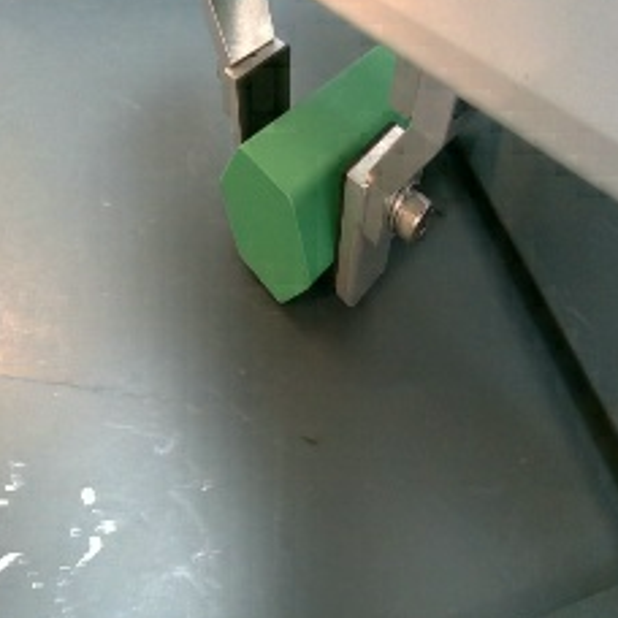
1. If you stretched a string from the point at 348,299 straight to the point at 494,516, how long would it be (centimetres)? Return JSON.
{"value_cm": 6.4}
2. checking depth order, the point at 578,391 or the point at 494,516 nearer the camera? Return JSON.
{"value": "point at 494,516"}
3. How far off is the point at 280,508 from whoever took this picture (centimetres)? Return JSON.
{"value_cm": 11.7}
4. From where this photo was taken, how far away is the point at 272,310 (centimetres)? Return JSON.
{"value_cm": 14.4}
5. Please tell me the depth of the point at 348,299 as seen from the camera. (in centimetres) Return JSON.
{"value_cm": 14.0}
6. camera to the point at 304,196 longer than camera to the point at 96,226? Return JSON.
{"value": false}
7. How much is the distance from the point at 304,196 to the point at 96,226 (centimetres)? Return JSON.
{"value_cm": 8.1}
